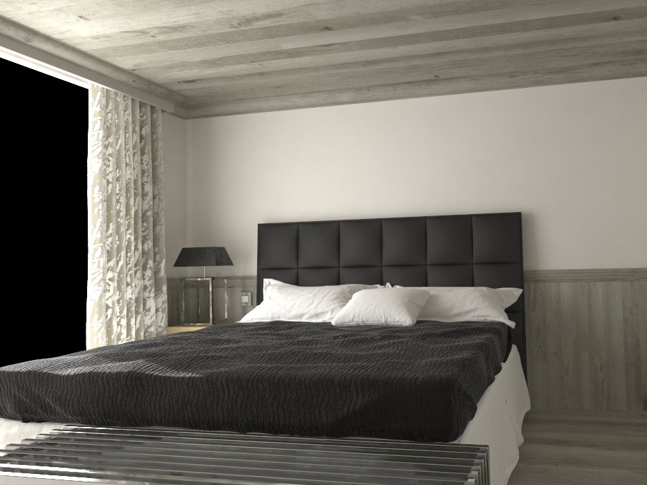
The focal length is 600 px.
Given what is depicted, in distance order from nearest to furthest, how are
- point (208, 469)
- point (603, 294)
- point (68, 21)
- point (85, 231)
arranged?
point (208, 469), point (68, 21), point (603, 294), point (85, 231)

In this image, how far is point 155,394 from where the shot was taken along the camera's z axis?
274 cm

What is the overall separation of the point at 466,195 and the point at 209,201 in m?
2.51

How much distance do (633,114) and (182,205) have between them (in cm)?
420

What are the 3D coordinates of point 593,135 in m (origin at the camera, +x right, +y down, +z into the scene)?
(2.21, -0.89, 4.71)

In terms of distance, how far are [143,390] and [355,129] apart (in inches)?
133

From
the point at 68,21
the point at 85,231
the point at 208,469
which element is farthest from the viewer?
the point at 85,231

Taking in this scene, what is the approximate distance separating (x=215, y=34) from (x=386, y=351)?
250 cm

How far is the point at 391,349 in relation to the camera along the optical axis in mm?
3038

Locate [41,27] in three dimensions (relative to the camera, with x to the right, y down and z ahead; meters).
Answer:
(-1.78, -1.38, 4.14)

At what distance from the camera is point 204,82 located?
5.27 meters

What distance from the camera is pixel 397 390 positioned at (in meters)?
2.32

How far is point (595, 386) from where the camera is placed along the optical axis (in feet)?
15.3

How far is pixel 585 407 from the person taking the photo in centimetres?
468

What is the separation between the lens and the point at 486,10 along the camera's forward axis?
12.0 ft

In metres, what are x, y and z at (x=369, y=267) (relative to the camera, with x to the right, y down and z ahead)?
(0.40, 0.22, 5.29)

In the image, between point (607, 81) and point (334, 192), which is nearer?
point (607, 81)

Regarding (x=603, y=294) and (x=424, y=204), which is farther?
(x=424, y=204)

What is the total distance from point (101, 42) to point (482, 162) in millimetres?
3013

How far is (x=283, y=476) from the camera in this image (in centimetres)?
196

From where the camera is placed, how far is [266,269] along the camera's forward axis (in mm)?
5663

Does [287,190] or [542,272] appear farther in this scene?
[287,190]

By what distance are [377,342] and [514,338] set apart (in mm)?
1873
